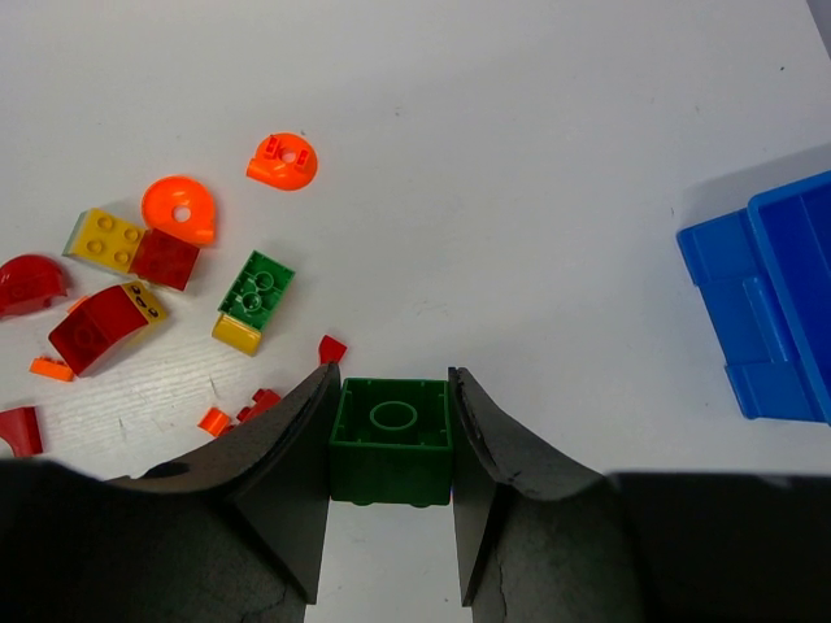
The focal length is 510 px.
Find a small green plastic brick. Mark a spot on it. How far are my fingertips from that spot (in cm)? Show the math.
Where the fingertips would meet: pixel (393, 375), depth ~ 14.9 cm
Small green plastic brick: pixel (391, 444), depth ~ 12.3 cm
Ahead = object depth - fingertip depth = 12.3 - 14.9 = -2.6 cm
Right of the fingertips ~ 0.1 cm
Down from the fingertips ~ 1.4 cm
Distance = sqrt(ahead**2 + right**2 + down**2) = sqrt((-2.6)**2 + 0.1**2 + 1.4**2) = 3.0 cm
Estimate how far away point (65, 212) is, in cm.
35.3
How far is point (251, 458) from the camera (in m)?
0.079
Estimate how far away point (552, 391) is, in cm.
42.7
